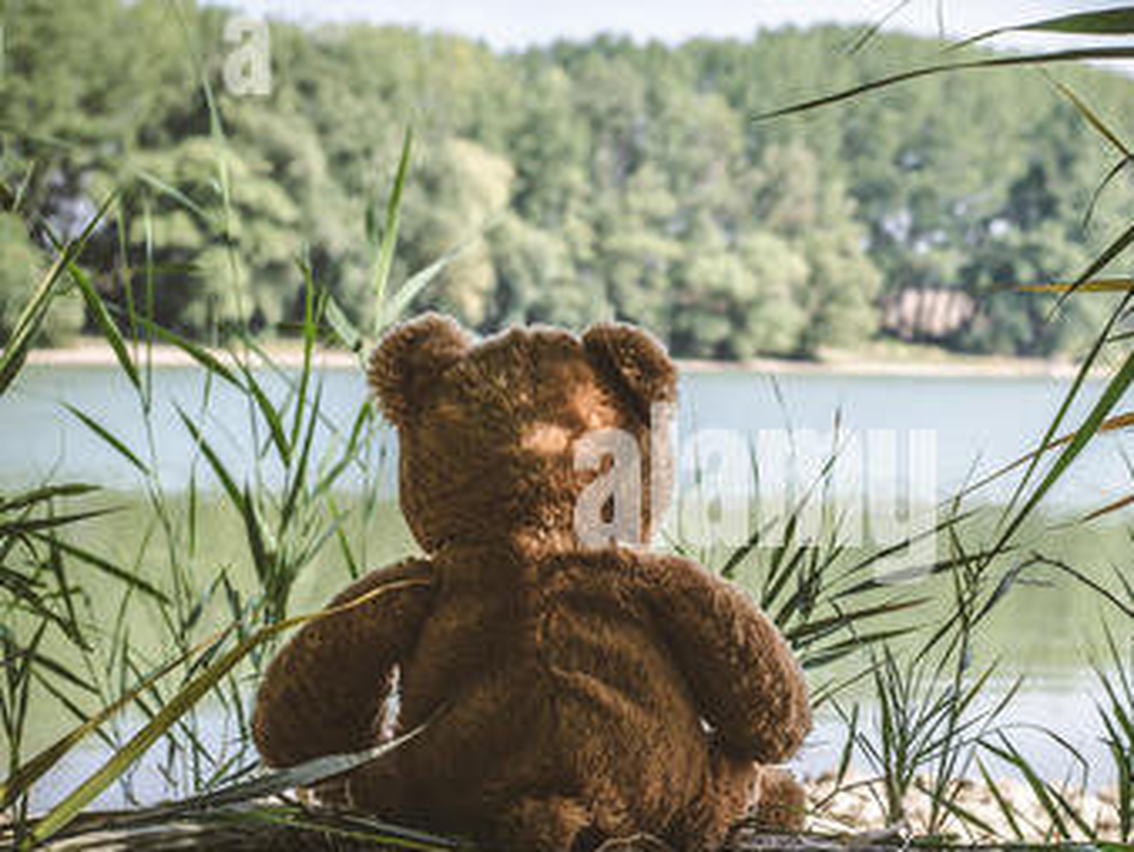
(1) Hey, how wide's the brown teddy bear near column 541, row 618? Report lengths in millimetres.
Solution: 330mm.
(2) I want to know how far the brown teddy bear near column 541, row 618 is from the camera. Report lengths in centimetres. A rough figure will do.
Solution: 126cm.
